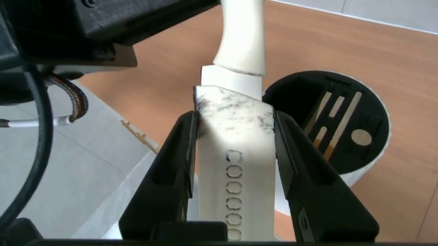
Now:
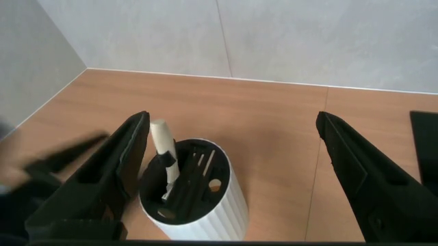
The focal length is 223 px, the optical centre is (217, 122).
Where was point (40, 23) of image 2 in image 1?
out of view
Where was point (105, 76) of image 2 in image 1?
out of view
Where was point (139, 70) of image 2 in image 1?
out of view
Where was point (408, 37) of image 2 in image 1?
out of view
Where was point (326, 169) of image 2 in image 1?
out of view
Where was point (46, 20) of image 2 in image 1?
out of view
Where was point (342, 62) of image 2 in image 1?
out of view
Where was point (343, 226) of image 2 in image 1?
out of view
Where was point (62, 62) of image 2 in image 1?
out of view
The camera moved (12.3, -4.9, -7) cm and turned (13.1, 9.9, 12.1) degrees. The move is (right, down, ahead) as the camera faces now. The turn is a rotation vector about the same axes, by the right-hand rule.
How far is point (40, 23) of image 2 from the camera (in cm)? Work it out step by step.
Same point in image 1: out of view, so can't triangulate
Depth by eye: about 89.3 cm
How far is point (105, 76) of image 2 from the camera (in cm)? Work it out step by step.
Same point in image 1: out of view, so can't triangulate
Depth by eye: about 107.8 cm
